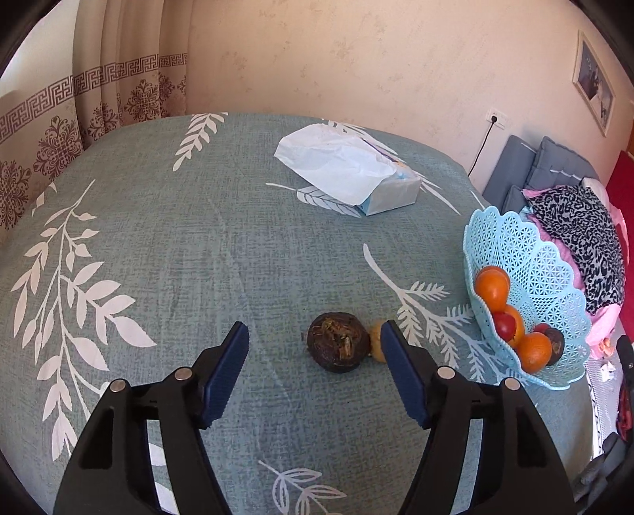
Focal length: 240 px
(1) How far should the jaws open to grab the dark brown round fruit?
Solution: 41 mm.
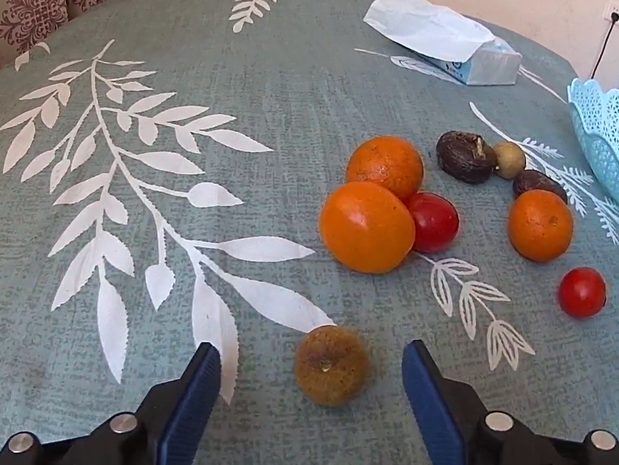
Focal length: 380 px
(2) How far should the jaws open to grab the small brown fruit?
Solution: 26 mm.
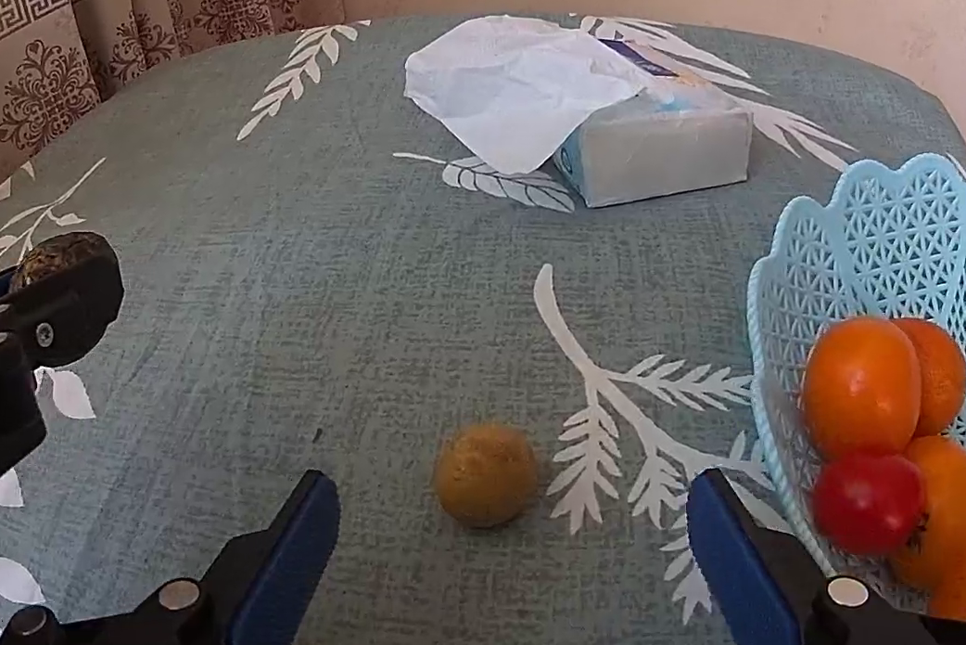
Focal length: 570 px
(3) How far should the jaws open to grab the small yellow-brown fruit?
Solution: 28 mm.
